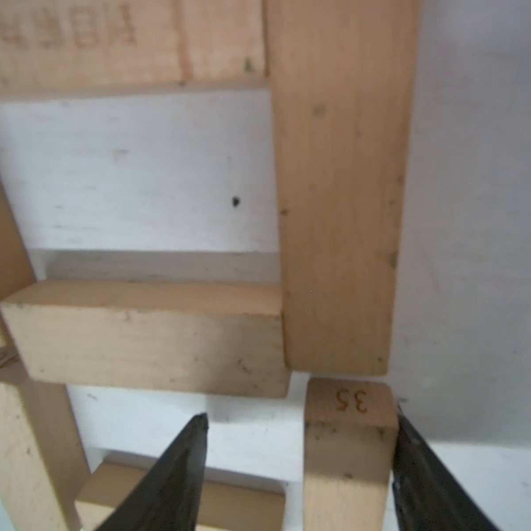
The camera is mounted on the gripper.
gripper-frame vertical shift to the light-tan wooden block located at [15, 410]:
up 0.011 m
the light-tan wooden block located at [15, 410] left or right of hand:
left
